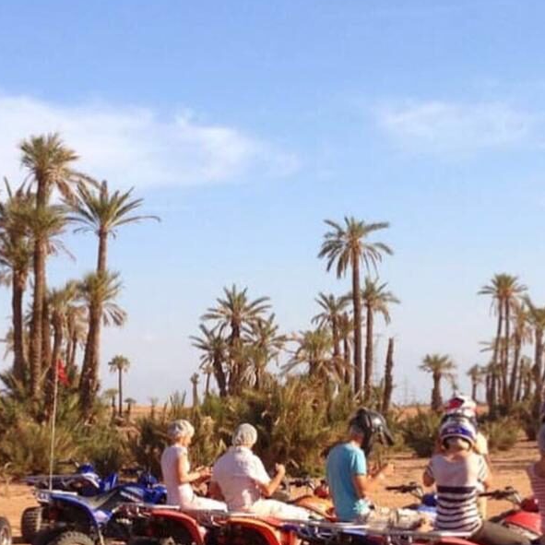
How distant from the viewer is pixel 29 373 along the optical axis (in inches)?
1549

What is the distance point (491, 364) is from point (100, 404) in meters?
34.1

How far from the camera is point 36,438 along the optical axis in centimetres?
2628

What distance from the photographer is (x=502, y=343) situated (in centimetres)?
6221

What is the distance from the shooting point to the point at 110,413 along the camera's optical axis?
36.7 meters

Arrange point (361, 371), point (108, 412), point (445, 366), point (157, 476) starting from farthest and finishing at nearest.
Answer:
1. point (445, 366)
2. point (361, 371)
3. point (108, 412)
4. point (157, 476)

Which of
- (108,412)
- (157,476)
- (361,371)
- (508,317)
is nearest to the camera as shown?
(157,476)

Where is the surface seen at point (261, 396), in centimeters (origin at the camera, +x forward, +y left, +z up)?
(2411, 20, -226)

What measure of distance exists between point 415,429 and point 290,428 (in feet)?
49.6

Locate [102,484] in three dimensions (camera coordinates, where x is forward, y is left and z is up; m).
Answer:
(13.58, 1.76, -2.20)

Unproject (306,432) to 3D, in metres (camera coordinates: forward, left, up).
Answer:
(23.32, -0.60, -2.82)

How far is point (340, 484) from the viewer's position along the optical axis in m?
9.51

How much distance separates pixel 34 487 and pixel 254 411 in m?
10.3

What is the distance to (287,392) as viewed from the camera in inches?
934

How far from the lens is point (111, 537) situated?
12.8 m

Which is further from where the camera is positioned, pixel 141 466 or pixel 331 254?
pixel 331 254

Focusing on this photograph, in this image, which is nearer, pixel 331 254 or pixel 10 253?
pixel 10 253

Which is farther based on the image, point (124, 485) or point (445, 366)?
point (445, 366)

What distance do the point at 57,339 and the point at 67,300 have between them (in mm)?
2149

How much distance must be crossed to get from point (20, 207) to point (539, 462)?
34.5 metres

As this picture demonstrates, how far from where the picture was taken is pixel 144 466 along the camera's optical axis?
23.3 meters

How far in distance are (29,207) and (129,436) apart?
1697cm

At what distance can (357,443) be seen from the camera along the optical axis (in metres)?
9.57
